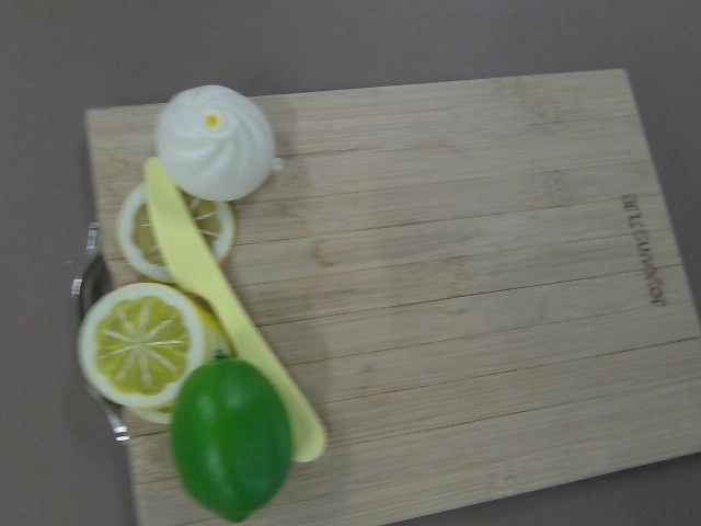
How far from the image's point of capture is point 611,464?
0.269 metres

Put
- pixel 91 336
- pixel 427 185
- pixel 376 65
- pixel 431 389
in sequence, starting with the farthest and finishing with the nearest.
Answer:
pixel 376 65
pixel 427 185
pixel 431 389
pixel 91 336

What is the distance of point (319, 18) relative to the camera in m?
0.331

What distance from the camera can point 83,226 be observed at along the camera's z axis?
29.2 centimetres

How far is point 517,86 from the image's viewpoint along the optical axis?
0.314 meters

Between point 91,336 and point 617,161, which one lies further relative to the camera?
point 617,161

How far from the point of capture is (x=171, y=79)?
0.315 meters

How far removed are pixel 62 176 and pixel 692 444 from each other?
15.15 inches

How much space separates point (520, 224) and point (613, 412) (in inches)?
4.49

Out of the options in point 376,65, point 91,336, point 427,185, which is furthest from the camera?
point 376,65

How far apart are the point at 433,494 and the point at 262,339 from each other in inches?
4.56

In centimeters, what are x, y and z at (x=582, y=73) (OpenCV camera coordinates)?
(14.5, -12.0, 31.8)

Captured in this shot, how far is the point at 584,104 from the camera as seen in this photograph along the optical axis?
313 mm

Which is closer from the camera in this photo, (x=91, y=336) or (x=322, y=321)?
(x=91, y=336)

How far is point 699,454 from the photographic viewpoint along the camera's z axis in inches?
10.94

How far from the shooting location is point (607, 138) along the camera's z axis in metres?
0.309

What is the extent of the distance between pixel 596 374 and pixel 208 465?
0.675ft

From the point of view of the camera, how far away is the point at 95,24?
12.66 inches

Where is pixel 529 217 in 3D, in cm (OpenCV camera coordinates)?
(10.4, -2.8, 29.6)

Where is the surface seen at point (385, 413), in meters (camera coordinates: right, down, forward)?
(0.017, 0.076, 0.263)

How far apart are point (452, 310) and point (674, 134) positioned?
0.185 metres

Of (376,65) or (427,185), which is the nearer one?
(427,185)

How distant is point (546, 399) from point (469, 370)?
0.044m
